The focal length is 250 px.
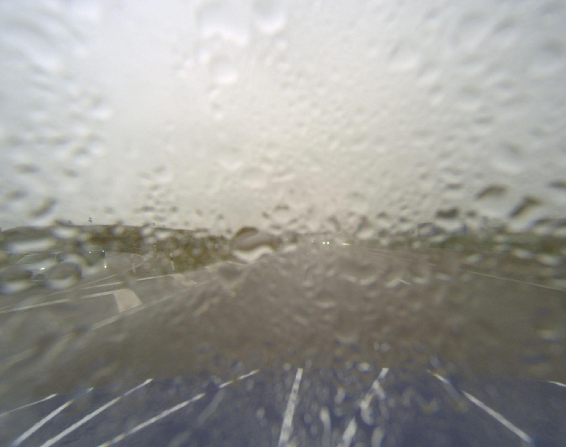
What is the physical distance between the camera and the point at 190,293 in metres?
8.44

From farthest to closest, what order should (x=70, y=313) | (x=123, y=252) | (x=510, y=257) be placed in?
(x=123, y=252) > (x=510, y=257) > (x=70, y=313)

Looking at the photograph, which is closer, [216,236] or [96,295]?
[96,295]

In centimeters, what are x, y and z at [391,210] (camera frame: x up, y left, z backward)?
(17, -146, -330)

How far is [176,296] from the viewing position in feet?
26.5

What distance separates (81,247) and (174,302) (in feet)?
199

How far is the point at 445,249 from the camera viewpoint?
14.8 m

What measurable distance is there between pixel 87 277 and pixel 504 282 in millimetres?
20306

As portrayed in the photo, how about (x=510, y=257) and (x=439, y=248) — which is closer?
(x=510, y=257)

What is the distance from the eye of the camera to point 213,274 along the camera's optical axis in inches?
515

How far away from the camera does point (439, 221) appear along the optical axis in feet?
119

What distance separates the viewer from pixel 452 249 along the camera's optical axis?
558 inches

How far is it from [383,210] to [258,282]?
7666mm

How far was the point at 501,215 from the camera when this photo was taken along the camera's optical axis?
2707 cm

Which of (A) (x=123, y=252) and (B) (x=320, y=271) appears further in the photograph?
(A) (x=123, y=252)

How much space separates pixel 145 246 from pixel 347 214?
161ft

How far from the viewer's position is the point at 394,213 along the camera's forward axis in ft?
10.5

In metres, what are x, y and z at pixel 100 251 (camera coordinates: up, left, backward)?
(-3.97, 25.43, -37.20)

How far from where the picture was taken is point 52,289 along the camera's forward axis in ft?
37.6

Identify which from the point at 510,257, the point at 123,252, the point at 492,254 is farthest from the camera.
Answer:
the point at 123,252

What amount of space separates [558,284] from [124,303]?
43.7 ft

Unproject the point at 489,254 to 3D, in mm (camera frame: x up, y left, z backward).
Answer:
(-1435, -9500, -10826)

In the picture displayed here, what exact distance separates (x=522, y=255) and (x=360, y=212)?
399 inches
